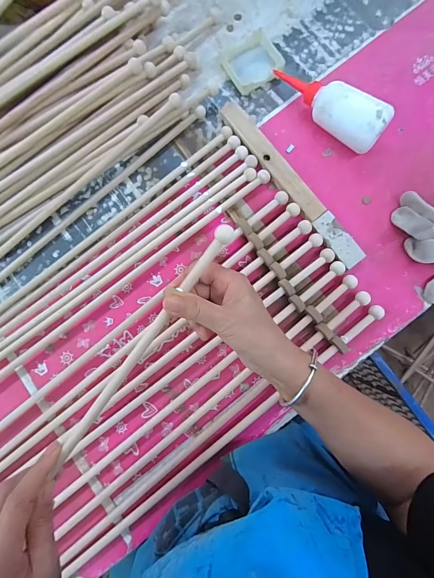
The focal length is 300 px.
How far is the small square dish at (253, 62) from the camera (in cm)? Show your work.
Endpoints: (230, 80), (277, 49)
Physical size ≈ 8.5 cm
Size in pixels = √((277 - 230)² + (80 - 49)²) = 56 px
Depth = focal length × physical size / size in pixels = 300 × 8.5 / 56 = 45.5 cm
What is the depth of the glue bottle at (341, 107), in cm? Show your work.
Endpoints: (273, 69), (378, 139)
Physical size ≈ 17.7 cm
Size in pixels = √((378 - 273)² + (139 - 69)²) = 126 px
Depth = focal length × physical size / size in pixels = 300 × 17.7 / 126 = 42.1 cm
